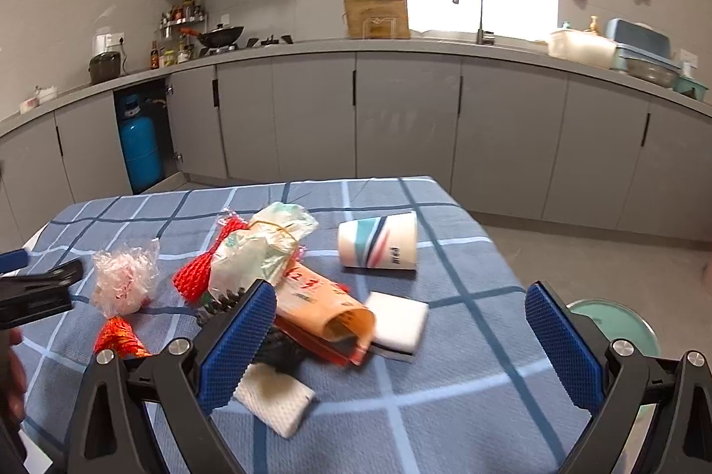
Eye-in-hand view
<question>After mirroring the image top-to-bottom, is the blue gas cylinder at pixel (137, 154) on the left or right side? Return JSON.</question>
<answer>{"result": "left"}</answer>
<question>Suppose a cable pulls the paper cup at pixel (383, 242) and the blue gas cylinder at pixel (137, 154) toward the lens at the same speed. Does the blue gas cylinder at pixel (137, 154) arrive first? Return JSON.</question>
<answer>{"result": "no"}</answer>
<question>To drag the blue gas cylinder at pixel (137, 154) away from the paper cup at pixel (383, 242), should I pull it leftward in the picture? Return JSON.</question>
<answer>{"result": "yes"}</answer>
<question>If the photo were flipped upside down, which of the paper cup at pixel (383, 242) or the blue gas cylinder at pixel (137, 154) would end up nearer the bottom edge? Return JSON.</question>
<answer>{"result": "the blue gas cylinder"}</answer>
